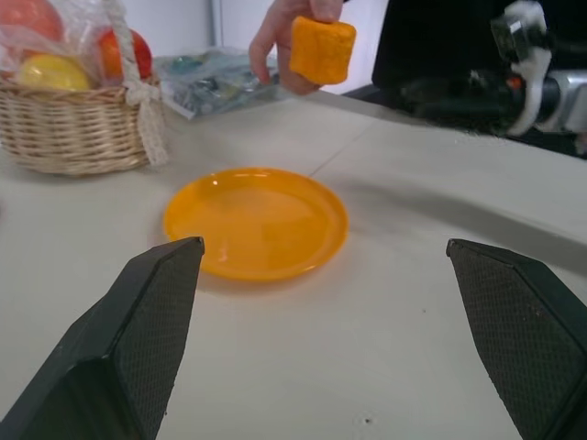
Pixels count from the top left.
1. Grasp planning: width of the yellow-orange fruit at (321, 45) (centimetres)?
5.5 cm
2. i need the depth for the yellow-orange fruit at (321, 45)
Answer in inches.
12.9 in
